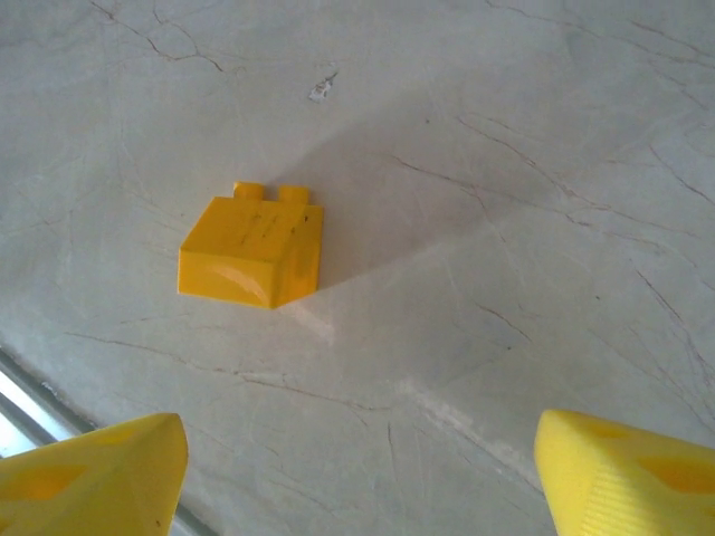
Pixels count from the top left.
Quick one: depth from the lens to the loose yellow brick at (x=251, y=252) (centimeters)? Roughly 11.9cm from the viewpoint.
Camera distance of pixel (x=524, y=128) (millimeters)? The depth is 123mm.
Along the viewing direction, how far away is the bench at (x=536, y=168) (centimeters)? Looks like 12.3cm.
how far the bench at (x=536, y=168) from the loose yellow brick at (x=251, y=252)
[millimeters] I'd say 83mm.
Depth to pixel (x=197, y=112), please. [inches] 6.0in from the camera.
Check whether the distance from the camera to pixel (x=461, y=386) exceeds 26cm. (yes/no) No
